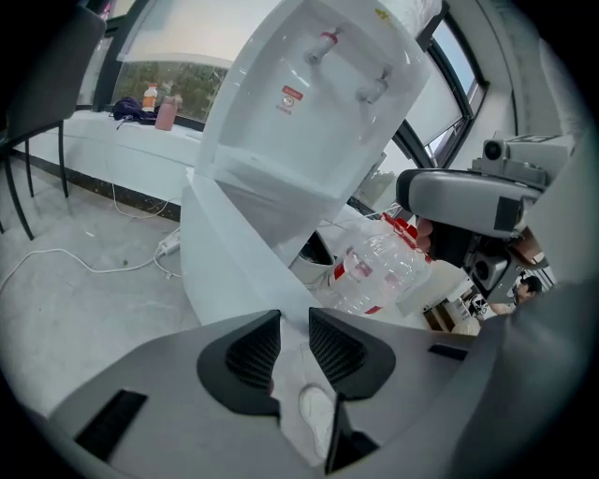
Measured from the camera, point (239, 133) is 19 cm away.
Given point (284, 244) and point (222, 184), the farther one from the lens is point (284, 244).
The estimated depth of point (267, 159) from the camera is 23 cm.
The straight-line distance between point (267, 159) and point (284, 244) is 25 cm.
